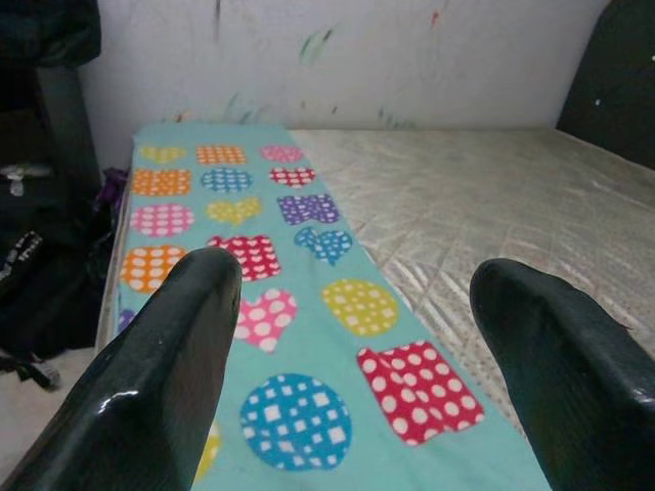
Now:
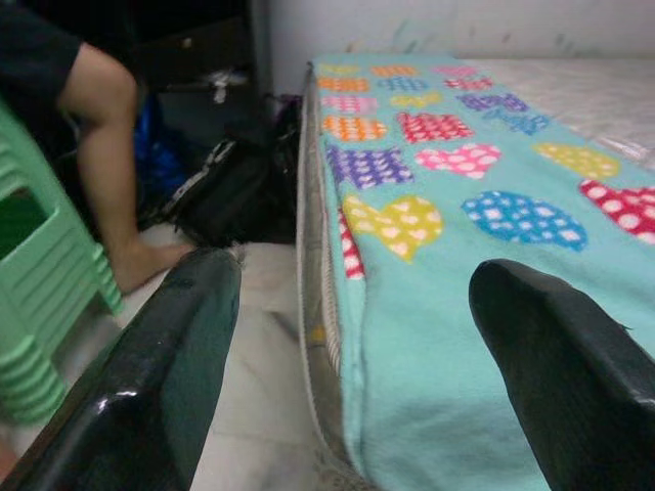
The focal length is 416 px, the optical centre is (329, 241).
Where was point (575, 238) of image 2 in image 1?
[340, 439]
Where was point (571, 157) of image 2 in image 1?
[362, 300]
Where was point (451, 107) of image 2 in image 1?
[267, 221]
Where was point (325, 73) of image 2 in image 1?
[146, 161]
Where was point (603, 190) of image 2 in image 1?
[373, 364]
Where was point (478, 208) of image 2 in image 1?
[260, 404]
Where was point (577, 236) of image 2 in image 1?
[343, 435]
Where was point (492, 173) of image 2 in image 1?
[283, 343]
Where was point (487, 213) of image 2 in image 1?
[267, 411]
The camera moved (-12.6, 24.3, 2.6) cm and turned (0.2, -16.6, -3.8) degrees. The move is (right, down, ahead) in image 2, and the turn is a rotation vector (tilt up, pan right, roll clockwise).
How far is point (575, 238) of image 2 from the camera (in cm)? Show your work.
Match in image 1: (340, 439)
Lens distortion: small
Without the rotation = (340, 439) rotated by (-0.2, 16.6, 3.8) degrees = (451, 455)
Disparity in y = 455 - 238 = 217 px
Pixels from centre = 455 - 241 = 214 px
Depth = (focal length × move down - pixels from centre × move ahead) / disparity = (416 × 24.3 - 214 × 2.6) / 217 = (10108.8 - 556.4) / 217 = 9552.4 / 217 = 44.0 cm
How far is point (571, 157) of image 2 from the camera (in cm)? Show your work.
Match in image 1: (362, 300)
Lens distortion: small
Without the rotation = (362, 300) rotated by (-0.2, 16.6, 3.8) degrees = (485, 312)
Disparity in y = 312 - 157 = 155 px
Pixels from centre = 312 - 241 = 71 px
Depth = (focal length × move down - pixels from centre × move ahead) / disparity = (416 × 24.3 - 71 × 2.6) / 155 = (10108.8 - 184.6) / 155 = 9924.2 / 155 = 64.0 cm
